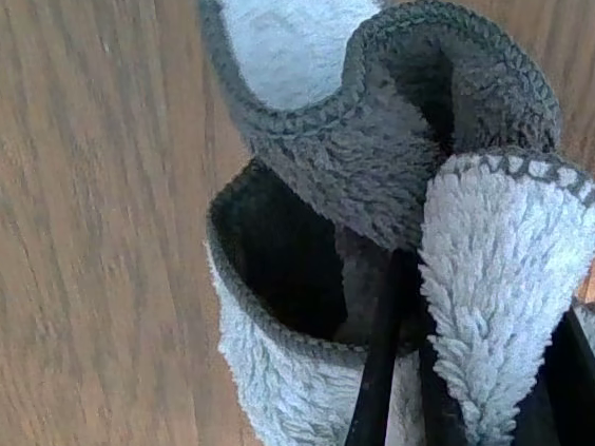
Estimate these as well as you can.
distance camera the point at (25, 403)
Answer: 27.7 cm.
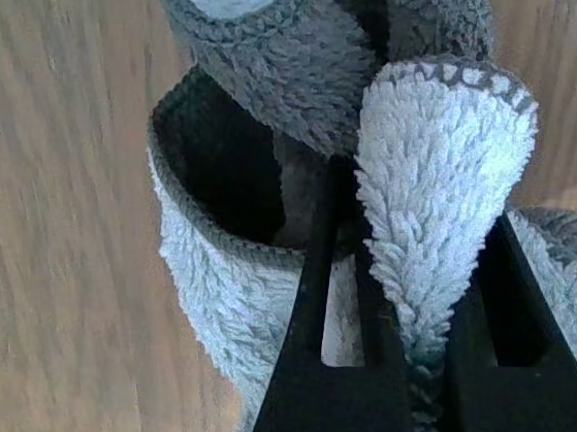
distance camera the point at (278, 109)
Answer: 12.4 cm.
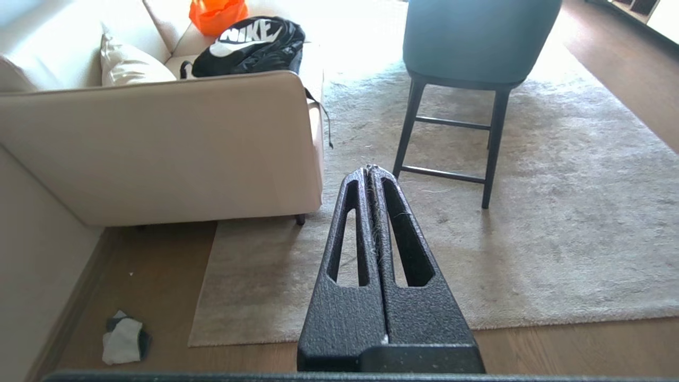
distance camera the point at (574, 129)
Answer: 160.2 cm.
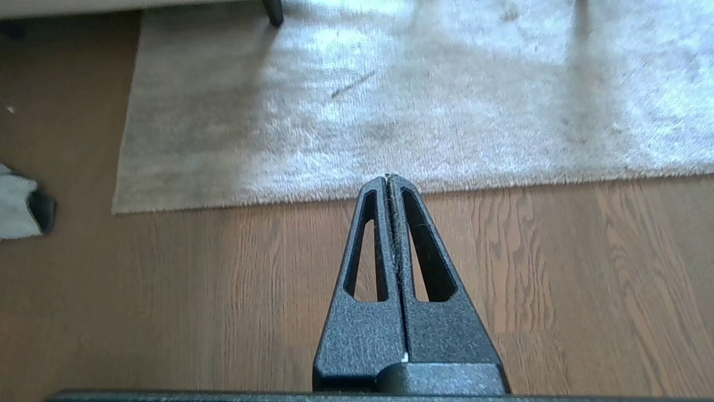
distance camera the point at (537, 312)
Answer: 63.5 cm.
